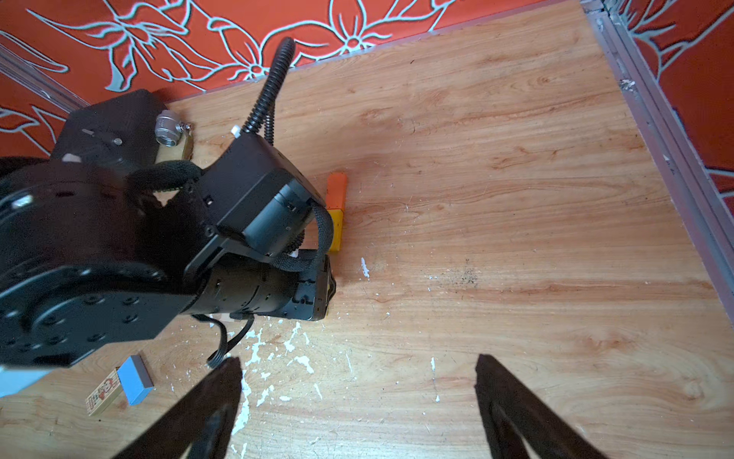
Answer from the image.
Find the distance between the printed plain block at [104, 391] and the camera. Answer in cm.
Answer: 39.5 cm
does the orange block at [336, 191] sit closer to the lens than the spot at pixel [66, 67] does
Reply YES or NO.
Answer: YES
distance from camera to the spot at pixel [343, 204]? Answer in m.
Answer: 0.407 m
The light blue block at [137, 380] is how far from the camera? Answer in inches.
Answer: 15.2 in
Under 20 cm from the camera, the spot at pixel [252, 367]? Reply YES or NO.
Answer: NO
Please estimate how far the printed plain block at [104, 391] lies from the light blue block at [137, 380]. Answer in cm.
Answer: 6.2 cm
